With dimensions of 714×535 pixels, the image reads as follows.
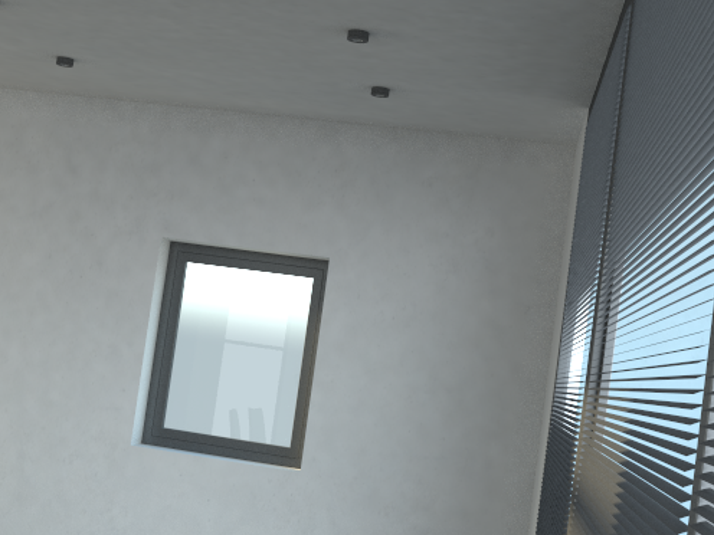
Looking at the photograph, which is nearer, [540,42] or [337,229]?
[540,42]

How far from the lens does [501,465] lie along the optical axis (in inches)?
250

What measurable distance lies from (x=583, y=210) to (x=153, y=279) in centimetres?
262

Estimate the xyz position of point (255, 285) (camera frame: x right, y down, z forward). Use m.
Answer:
(-0.54, 0.10, 6.79)

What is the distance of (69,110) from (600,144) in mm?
3477

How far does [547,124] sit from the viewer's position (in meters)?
6.01

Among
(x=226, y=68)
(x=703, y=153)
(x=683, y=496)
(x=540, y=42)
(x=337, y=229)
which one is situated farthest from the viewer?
(x=337, y=229)

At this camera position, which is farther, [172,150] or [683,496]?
[172,150]

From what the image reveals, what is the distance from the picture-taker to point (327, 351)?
6.50 m

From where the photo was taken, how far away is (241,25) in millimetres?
4865

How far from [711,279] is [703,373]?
128 millimetres

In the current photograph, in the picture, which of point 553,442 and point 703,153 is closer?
point 703,153

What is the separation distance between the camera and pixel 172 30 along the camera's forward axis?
16.7ft

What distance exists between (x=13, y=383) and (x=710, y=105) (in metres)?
5.47

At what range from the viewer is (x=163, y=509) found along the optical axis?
21.4 feet

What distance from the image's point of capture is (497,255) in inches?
254

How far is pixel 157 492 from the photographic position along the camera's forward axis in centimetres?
652

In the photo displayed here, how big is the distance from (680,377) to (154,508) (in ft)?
16.8

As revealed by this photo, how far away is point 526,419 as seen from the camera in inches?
251

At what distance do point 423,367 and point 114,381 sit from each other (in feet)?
5.28

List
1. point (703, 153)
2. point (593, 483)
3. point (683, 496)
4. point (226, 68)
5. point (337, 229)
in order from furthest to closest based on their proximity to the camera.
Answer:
point (337, 229) → point (226, 68) → point (593, 483) → point (703, 153) → point (683, 496)

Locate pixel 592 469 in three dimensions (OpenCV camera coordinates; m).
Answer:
(0.53, 0.46, 2.97)

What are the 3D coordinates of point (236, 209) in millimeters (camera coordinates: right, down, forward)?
(-626, -303, 6616)
